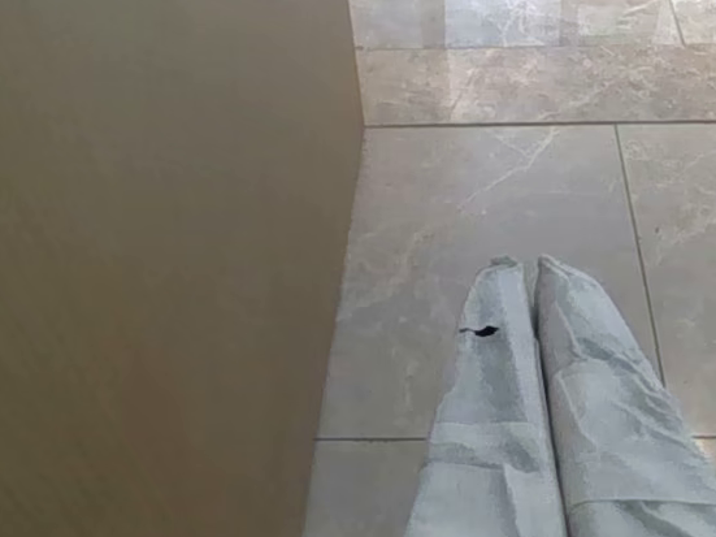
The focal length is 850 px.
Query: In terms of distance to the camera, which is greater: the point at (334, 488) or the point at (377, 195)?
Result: point at (377, 195)
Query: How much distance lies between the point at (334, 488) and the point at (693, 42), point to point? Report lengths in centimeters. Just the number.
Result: 108.3
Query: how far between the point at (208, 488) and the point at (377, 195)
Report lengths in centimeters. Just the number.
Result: 73.0
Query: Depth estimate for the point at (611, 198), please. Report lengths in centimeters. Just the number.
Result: 120.5
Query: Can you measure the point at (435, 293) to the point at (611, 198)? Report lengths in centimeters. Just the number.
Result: 31.5
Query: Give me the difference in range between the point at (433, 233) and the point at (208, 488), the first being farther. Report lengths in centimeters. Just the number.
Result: 59.2
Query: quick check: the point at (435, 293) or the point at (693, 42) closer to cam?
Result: point at (435, 293)
